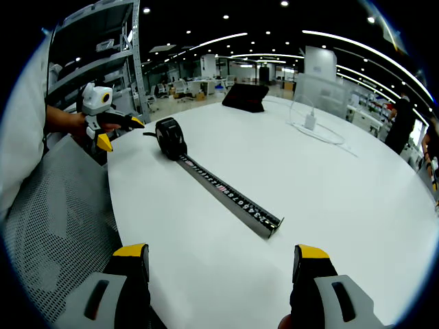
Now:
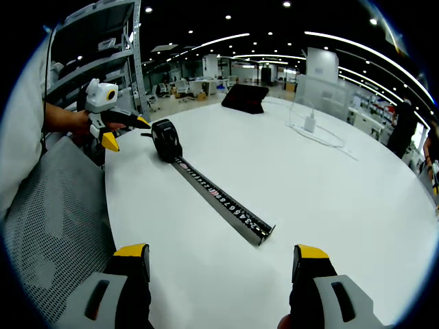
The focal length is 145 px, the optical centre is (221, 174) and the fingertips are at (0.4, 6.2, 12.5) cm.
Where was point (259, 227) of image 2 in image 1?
[268, 220]
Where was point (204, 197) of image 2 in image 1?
[211, 193]
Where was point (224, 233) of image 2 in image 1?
[227, 231]
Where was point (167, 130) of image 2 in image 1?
[171, 128]
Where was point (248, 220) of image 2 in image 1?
[257, 214]
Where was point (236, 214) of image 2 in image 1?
[245, 209]
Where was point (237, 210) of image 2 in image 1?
[246, 204]
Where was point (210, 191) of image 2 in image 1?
[218, 187]
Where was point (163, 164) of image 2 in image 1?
[168, 162]
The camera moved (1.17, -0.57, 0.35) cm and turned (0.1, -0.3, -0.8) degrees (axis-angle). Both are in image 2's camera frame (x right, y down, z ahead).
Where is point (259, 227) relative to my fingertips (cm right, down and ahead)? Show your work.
Match in image 1: (268, 220)
Lens distortion: small
Without the rotation = (268, 220) rotated by (-0.1, 0.3, 0.8) degrees = (268, 221)
Parallax in x = 268 - 259 = 9 px, too small to triangulate
Depth by eye ~ 16.0 cm
Right of the camera ~ 4.5 cm
Down from the camera ~ 6.3 cm
From the fingertips = (right, down, depth) - fingertips = (4.5, 6.3, 16.0) - (0.4, 6.2, 12.5) = (4.1, 0.1, 3.5) cm
Between the fingers? no
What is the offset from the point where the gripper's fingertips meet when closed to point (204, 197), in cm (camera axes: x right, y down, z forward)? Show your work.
Match in image 1: (211, 193)
Lens distortion: small
Without the rotation = (211, 193) rotated by (-0.1, 0.3, 0.8) degrees = (211, 193)
Parallax in x = 211 - 204 = 7 px, too small to triangulate
Depth by eye ~ 21.2 cm
Right of the camera = (x - centre x) * depth / focal length = (204 - 221) * 21.2 / 145 = -2.5 cm
Down from the camera = (y - centre y) * depth / focal length = (197 - 174) * 21.2 / 145 = 3.4 cm
From the fingertips = (right, down, depth) - fingertips = (-2.5, 3.4, 21.2) - (0.4, 6.2, 12.5) = (-2.9, -2.8, 8.7) cm
Between the fingers? no
